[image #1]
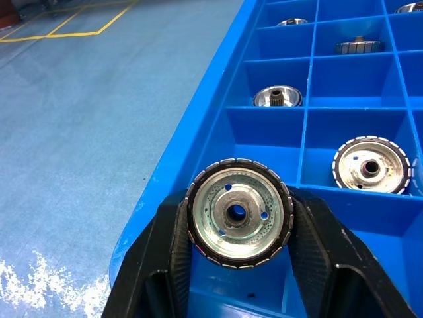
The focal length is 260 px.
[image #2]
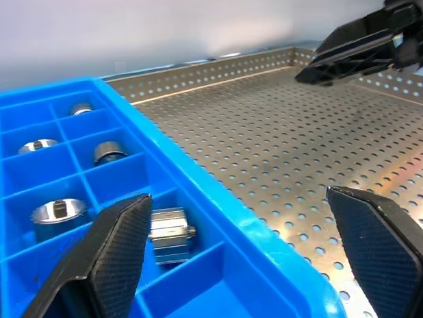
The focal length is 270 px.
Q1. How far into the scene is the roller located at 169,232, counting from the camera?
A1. It's 17.6 centimeters away.

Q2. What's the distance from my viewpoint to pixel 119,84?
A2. The camera is 46.8 centimeters from pixel 119,84.

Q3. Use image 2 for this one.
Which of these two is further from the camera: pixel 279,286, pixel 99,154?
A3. Pixel 99,154 is further away.

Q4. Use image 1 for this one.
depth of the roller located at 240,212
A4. I'd estimate 9.5 centimeters.

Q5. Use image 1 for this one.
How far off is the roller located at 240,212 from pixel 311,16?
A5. About 23.7 centimeters.

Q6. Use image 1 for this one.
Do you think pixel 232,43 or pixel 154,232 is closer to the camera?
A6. Pixel 154,232 is closest.

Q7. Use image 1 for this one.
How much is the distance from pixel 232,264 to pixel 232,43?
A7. ~17.0 centimeters

